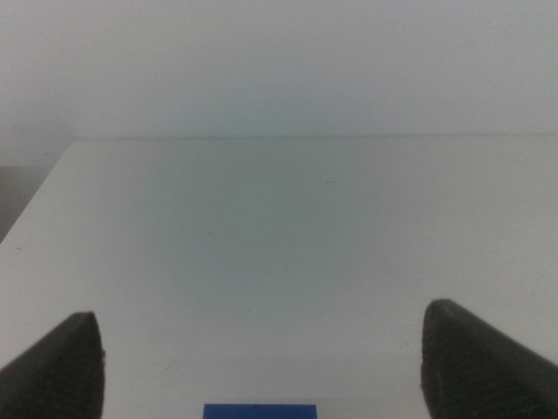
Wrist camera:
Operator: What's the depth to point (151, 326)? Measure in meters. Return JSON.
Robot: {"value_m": 0.356}
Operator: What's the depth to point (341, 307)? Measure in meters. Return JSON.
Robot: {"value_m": 0.376}
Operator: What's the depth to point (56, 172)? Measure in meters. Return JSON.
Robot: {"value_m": 0.560}
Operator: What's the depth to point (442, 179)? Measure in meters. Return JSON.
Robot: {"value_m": 0.550}
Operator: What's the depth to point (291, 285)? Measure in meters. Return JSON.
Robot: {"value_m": 0.396}
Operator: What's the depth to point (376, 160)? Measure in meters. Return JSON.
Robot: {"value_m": 0.591}
